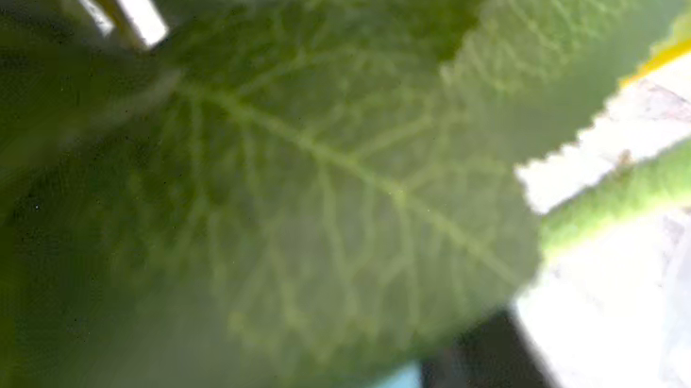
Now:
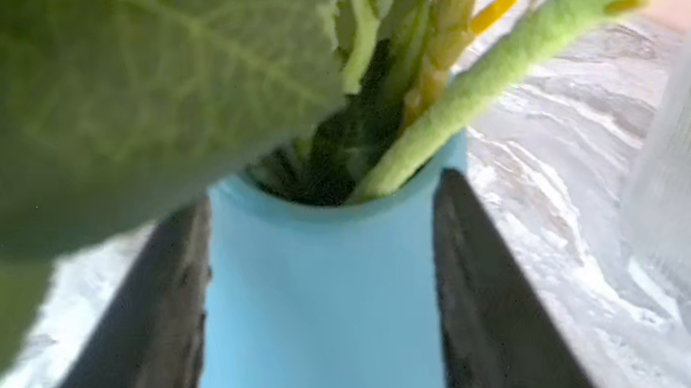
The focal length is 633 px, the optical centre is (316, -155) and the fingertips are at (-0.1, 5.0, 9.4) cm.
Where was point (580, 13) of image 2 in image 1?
[679, 189]
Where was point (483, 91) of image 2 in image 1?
[570, 241]
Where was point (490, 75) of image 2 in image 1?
[573, 230]
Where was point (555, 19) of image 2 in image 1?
[649, 189]
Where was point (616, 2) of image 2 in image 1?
out of view
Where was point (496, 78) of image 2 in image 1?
[581, 234]
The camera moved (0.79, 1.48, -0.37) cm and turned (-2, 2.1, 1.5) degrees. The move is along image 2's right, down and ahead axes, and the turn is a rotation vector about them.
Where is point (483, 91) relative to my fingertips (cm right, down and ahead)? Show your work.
Same point in image 1: (570, 241)
Lens distortion: small
With the camera's turn undone = (570, 241) rotated by (2, -2.1, -1.5) degrees = (548, 199)
Shift in y = 199 - 91 = 108 px
Pixels from centre = 199 - (-155) = 354 px
Depth = (focal length × move down - pixels from centre × move ahead) / shift = (633 × 1.48 - 354 × (-0.37)) / 108 = (936.84 - (-130.98)) / 108 = 1067.82 / 108 = 9.9 cm
Right of the camera ≈ 2.6 cm
Down from the camera ≈ 3.6 cm
From the fingertips = (right, down, depth) - fingertips = (2.6, 3.6, 9.9) - (-0.1, 5.0, 9.4) = (2.7, -1.4, 0.5) cm
Would the fingertips close on that exact spot? maybe
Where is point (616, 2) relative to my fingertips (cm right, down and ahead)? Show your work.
Same point in image 1: out of view, so can't triangulate
Estimated depth ≈ 9.0 cm
Right of the camera = (x - centre x) × depth / focal length = (616 - 316) × 9.0 / 633 = 4.3 cm
Down from the camera = (y - centre y) × depth / focal length = (2 - (-155)) × 9.0 / 633 = 2.2 cm
From the fingertips = (right, down, depth) - fingertips = (4.3, 2.2, 9.0) - (-0.1, 5.0, 9.4) = (4.4, -2.8, -0.4) cm
Would the fingertips close on that exact spot? no
